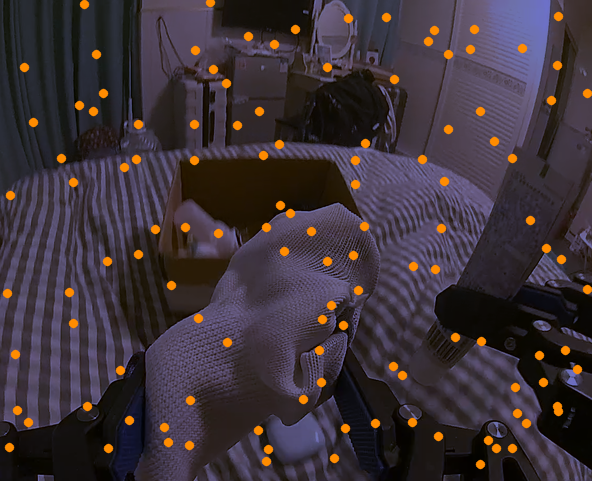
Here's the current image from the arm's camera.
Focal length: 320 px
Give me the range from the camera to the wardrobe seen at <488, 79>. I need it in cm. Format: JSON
{"value_cm": 198.3}

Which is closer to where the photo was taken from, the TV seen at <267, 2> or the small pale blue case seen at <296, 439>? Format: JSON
{"value": "small pale blue case"}

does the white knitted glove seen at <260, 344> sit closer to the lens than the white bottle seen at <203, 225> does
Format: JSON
{"value": true}

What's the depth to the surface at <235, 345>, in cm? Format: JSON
{"value_cm": 8.8}

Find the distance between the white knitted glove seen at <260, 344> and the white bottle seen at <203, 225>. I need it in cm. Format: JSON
{"value_cm": 29.2}

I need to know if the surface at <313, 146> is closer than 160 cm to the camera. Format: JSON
{"value": true}

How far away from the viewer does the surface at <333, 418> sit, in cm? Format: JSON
{"value_cm": 28.3}

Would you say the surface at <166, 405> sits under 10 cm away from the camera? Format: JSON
{"value": true}

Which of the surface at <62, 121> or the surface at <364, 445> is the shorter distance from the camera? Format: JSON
{"value": "surface at <364, 445>"}

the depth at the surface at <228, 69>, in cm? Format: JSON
{"value_cm": 186.8}

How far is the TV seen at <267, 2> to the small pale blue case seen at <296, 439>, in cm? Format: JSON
{"value_cm": 257.7}

